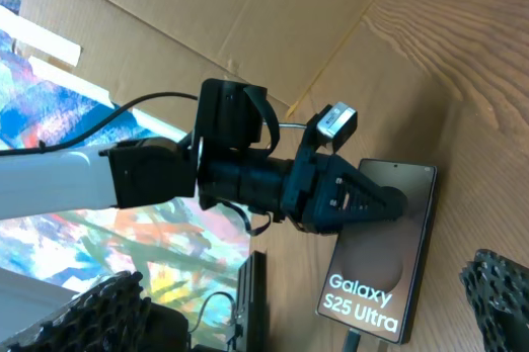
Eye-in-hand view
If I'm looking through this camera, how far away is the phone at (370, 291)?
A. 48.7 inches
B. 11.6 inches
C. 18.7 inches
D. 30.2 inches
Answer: B. 11.6 inches
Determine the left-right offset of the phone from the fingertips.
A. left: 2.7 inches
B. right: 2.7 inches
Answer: B. right: 2.7 inches
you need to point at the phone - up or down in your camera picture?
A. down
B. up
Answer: A. down
